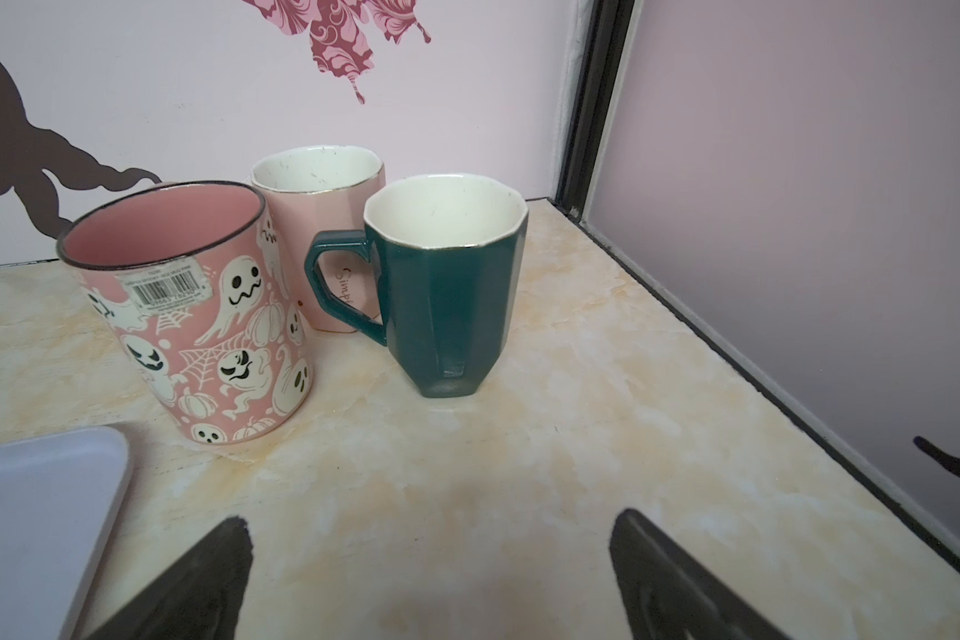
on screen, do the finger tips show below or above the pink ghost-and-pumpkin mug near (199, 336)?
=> Below.
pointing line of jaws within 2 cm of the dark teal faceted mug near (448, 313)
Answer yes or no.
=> Yes.
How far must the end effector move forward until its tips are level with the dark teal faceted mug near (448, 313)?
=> 11.6 cm.
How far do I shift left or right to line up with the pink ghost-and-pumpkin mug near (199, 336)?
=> Left 11.1 cm.
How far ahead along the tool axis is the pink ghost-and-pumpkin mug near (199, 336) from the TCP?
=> 9.2 cm.
